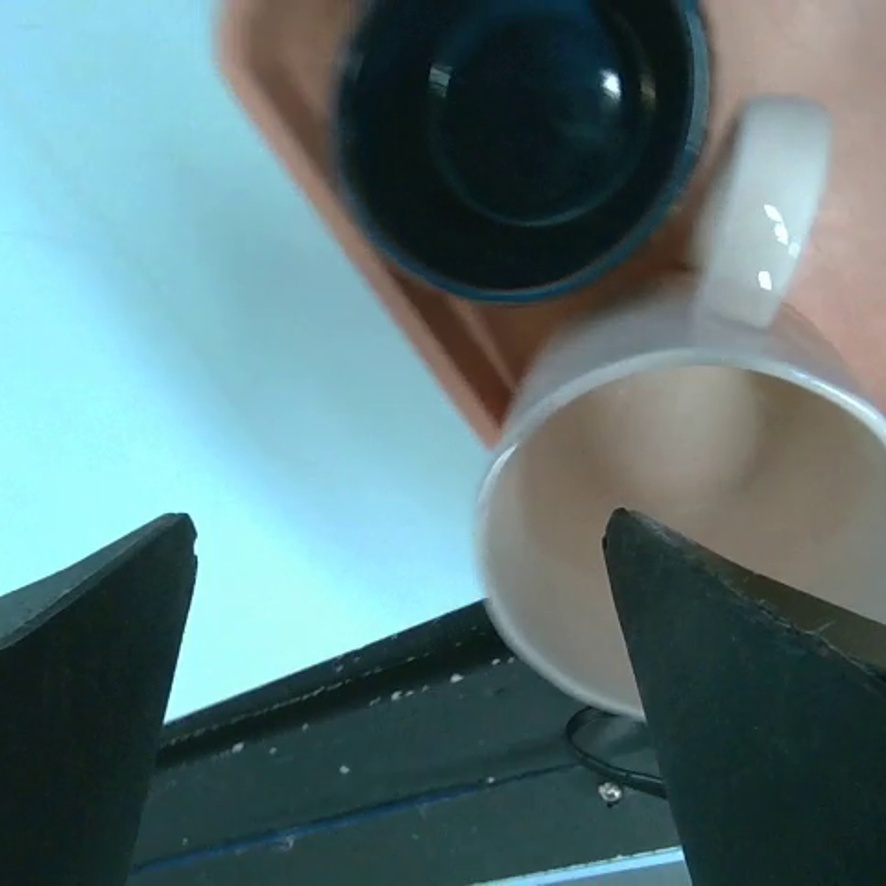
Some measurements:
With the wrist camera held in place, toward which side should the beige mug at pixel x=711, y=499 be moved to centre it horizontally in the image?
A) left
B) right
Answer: A)
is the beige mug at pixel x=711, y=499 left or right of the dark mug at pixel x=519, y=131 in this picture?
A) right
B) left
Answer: A)
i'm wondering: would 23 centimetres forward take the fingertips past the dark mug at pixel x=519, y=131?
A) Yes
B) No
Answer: A)
